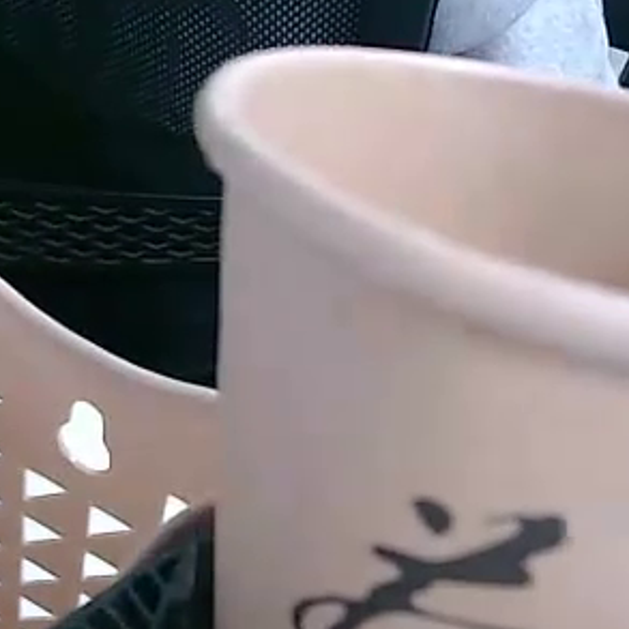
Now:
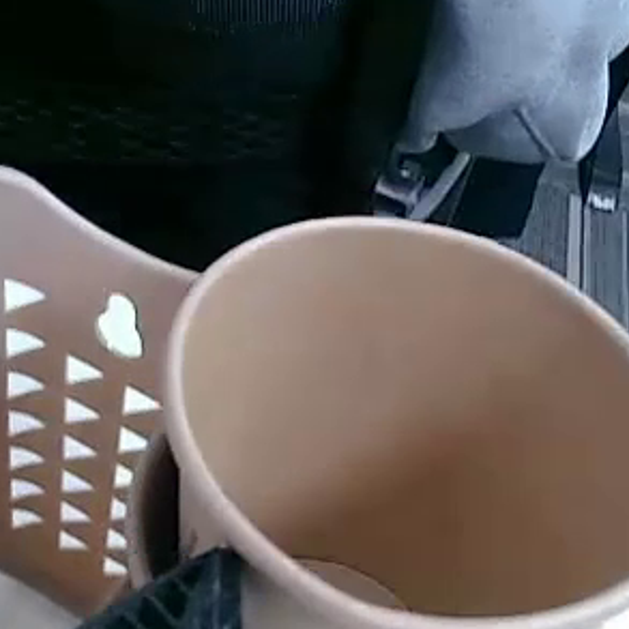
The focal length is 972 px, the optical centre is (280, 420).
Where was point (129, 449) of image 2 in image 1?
[95, 576]
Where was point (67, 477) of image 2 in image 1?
[25, 605]
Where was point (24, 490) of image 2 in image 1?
out of view
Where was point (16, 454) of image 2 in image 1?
out of view
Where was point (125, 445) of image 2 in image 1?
[90, 571]
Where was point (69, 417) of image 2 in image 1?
[28, 538]
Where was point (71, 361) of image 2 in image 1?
[31, 476]
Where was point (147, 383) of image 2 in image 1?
[114, 503]
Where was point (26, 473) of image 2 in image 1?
out of view
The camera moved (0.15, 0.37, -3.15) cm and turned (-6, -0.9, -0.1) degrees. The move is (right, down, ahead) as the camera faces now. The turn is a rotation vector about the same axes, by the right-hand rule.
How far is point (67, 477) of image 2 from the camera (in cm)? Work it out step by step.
Match in image 1: (25, 605)
Lens distortion: small
Without the rotation = (25, 605) rotated by (6, 0.9, 0.1) degrees = (45, 500)
Disparity in y = 500 - 477 = 23 px
Pixels from centre = 500 - 420 = 80 px
Depth = (focal length * move down - pixels from centre * move ahead) / disparity = (972 * 0.37 - 80 * (-3.15)) / 23 = (359.64 - (-252)) / 23 = 611.64 / 23 = 26.6 cm
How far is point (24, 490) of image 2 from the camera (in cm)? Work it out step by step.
Match in image 1: out of view, so can't triangulate
Estimated depth ≈ 28.4 cm
